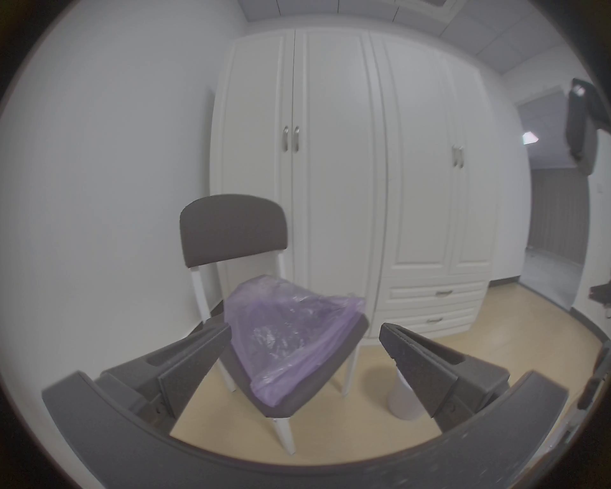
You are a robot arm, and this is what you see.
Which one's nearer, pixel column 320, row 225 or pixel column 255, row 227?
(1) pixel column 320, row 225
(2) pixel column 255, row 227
(2)
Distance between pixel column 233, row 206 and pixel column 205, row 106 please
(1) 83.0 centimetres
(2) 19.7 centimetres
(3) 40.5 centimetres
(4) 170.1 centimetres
(1)
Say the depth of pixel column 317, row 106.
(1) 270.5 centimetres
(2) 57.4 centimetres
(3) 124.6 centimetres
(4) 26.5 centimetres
(2)
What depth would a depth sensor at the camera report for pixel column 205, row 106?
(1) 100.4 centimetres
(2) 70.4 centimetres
(2)
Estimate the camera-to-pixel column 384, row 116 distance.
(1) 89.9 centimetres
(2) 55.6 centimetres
(2)
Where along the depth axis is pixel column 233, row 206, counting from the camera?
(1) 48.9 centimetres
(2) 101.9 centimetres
(1)
